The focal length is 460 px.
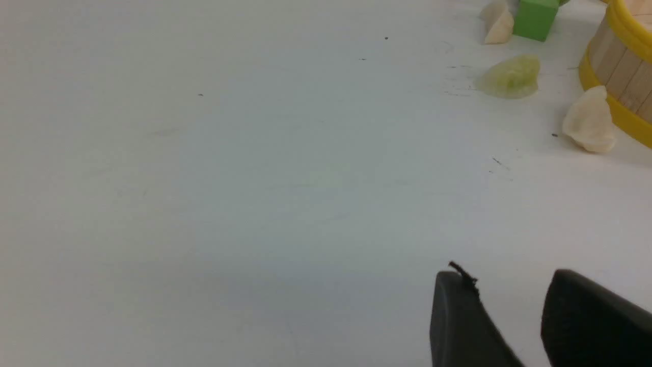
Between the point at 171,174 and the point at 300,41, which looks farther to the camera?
the point at 300,41

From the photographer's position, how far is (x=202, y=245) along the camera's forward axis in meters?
0.255

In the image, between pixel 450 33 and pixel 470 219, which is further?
pixel 450 33

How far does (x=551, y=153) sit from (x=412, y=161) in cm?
10.3

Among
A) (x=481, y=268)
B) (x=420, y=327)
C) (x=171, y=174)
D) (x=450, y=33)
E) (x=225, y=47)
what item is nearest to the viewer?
(x=420, y=327)

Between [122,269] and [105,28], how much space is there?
0.845ft

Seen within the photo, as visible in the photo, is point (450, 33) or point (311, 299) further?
point (450, 33)

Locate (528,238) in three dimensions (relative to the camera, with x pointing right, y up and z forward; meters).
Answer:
(0.118, -0.029, 0.274)

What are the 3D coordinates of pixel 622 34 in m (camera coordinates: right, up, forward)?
(0.223, 0.118, 0.350)

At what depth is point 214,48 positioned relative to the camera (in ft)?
1.290

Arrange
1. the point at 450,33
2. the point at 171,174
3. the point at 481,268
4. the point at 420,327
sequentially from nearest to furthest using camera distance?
the point at 420,327 < the point at 481,268 < the point at 171,174 < the point at 450,33

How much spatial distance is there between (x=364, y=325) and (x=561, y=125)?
23.6 centimetres

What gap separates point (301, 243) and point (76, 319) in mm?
117

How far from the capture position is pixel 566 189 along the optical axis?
30.5cm

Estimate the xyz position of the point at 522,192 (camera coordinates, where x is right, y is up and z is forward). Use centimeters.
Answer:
(12.6, -0.2, 30.1)

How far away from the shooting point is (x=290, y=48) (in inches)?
15.92

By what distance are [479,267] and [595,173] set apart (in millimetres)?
129

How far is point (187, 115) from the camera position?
33.2 centimetres

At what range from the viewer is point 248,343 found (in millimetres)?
217

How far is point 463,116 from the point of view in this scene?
1.160ft

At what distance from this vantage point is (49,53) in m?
0.372

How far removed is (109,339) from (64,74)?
0.768 feet

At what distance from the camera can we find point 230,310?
22.8 centimetres
